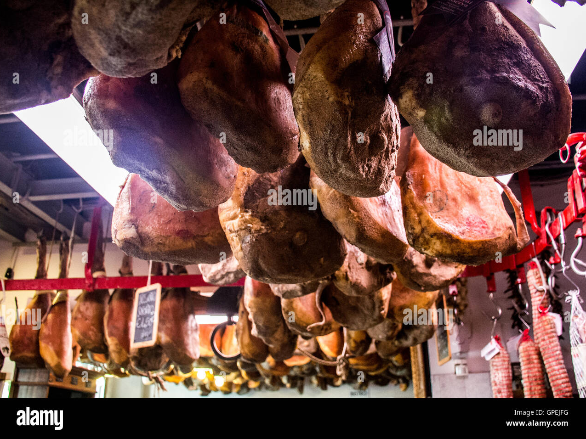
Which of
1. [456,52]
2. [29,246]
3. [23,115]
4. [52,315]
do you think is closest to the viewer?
[456,52]

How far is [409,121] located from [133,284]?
3106 mm

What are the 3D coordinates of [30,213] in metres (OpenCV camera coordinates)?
(-3.22, -0.07, 5.32)

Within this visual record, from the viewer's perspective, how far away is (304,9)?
817mm

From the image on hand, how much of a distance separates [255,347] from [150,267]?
1.17m

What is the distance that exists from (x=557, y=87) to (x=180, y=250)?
112 centimetres

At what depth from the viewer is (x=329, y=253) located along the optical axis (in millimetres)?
1460

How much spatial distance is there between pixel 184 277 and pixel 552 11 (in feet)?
9.27

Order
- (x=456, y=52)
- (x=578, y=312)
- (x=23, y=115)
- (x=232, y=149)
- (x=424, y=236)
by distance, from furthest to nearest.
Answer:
(x=578, y=312)
(x=23, y=115)
(x=424, y=236)
(x=232, y=149)
(x=456, y=52)

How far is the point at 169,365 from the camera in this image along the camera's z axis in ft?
13.9

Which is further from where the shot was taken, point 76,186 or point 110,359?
point 76,186

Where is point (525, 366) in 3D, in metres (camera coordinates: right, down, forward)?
(1.59, 1.01, 2.97)

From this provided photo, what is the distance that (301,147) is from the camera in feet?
2.92

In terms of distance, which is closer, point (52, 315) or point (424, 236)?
point (424, 236)

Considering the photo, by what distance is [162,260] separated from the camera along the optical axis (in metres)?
1.47

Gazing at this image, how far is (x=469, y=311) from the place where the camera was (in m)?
4.68

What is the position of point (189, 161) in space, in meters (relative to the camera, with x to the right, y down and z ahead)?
(-0.22, -0.13, 0.94)

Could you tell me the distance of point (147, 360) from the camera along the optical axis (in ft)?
11.8

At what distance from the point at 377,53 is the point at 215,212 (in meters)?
0.84

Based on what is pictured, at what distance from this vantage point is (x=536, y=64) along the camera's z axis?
2.48 feet

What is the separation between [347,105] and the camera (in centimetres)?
80

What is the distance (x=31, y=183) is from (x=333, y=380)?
5738 mm
